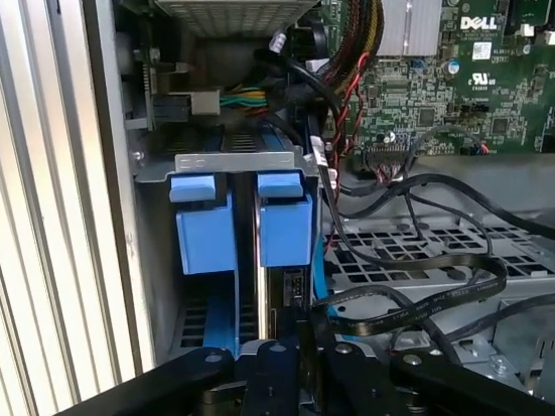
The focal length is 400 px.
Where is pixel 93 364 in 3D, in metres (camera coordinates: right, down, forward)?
(-0.156, 0.132, 0.333)

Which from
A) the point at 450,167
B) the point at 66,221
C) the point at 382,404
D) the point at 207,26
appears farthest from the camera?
the point at 450,167

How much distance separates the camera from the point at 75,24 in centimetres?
26.1

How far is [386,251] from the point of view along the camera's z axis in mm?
288

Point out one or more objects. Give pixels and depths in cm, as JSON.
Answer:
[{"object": "disk", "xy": [283, 230], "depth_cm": 15.8}]

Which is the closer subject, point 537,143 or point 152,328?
point 152,328

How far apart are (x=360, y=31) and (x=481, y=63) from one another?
0.435ft

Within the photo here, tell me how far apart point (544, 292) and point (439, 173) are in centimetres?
11.6

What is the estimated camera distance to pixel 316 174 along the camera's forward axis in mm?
155

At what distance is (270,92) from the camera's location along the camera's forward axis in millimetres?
219

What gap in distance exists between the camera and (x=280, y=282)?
0.17 meters

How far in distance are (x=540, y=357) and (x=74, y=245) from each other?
0.32 metres

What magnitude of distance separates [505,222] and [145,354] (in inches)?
11.75

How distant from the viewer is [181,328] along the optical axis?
9.27 inches

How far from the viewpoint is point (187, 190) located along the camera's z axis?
144 mm

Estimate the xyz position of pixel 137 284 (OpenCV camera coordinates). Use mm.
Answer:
(-51, 28, 146)

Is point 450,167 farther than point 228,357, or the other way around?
point 450,167

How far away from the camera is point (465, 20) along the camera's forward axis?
0.28 metres
